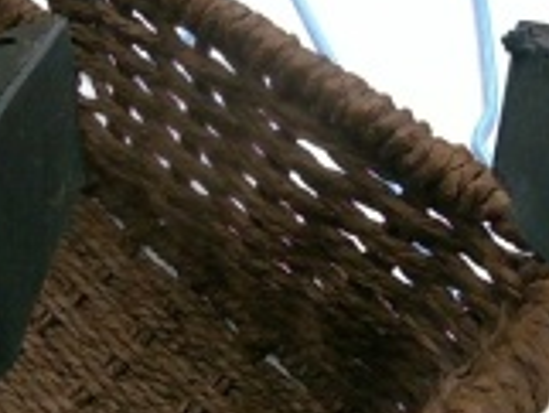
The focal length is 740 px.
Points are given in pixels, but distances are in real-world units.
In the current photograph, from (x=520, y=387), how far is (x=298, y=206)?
0.069m

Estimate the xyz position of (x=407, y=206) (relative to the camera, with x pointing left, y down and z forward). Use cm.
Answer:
(-2.4, 0.0, 13.7)

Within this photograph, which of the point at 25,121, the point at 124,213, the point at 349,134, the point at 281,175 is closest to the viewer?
the point at 25,121

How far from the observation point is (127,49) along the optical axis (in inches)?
7.14

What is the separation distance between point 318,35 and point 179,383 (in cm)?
15.4

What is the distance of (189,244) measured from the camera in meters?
0.220

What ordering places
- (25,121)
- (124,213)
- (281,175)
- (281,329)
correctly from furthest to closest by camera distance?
(124,213) > (281,329) > (281,175) > (25,121)

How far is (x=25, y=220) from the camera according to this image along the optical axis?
0.090 m

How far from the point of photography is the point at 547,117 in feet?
0.333

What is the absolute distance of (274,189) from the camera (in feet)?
0.535

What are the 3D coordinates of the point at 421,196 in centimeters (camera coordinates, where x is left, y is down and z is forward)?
(-2.6, -0.2, 13.2)

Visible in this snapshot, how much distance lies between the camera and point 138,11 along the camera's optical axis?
0.557 ft

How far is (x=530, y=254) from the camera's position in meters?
0.113

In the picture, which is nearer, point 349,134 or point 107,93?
point 349,134

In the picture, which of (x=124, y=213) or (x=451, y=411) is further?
(x=124, y=213)

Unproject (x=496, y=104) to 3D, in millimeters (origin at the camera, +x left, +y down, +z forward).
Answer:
(-85, -40, 285)

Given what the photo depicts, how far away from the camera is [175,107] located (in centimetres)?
17.8

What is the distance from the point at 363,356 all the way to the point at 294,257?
3.0 centimetres

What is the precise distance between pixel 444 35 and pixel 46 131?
9.38 inches

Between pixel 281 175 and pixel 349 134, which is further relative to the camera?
pixel 281 175

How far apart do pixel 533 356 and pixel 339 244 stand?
0.058m

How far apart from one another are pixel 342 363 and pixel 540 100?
10.6cm

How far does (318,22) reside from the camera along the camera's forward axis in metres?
0.305
